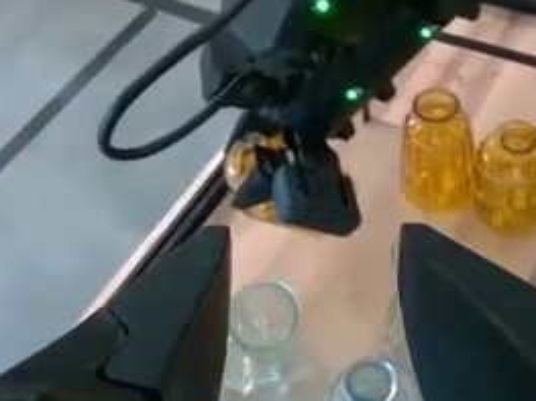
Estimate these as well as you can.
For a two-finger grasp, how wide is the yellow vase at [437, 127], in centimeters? 5.4 cm
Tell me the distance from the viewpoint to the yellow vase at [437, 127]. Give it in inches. 19.9 in
